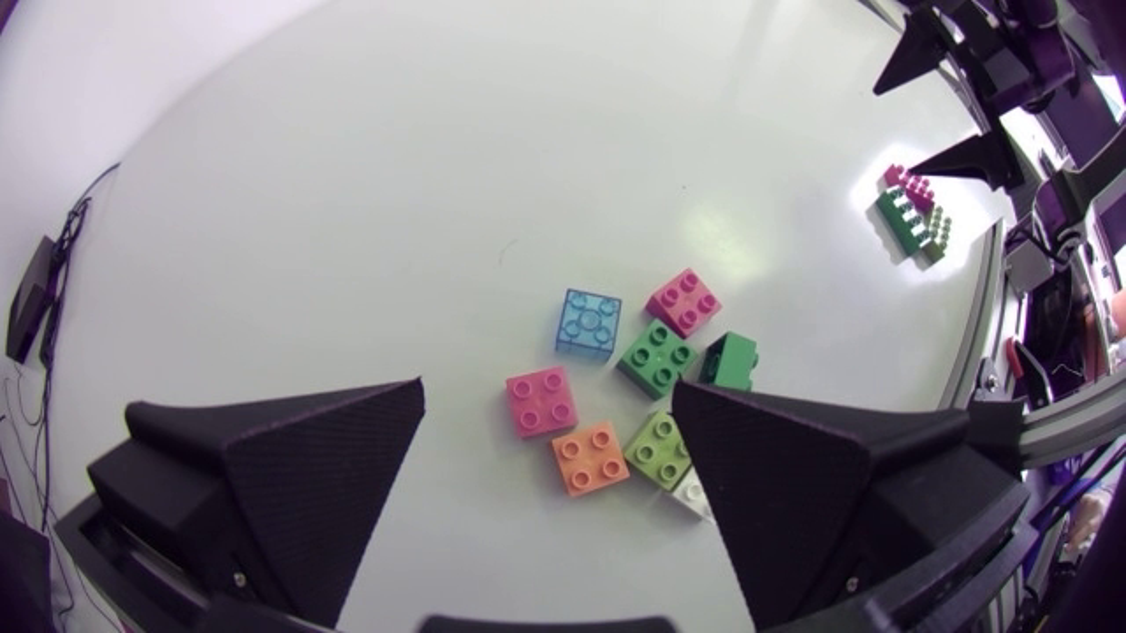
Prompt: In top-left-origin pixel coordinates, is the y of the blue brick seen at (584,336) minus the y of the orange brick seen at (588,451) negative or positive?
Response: negative

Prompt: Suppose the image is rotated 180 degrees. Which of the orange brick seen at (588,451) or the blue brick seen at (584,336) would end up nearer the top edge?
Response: the orange brick

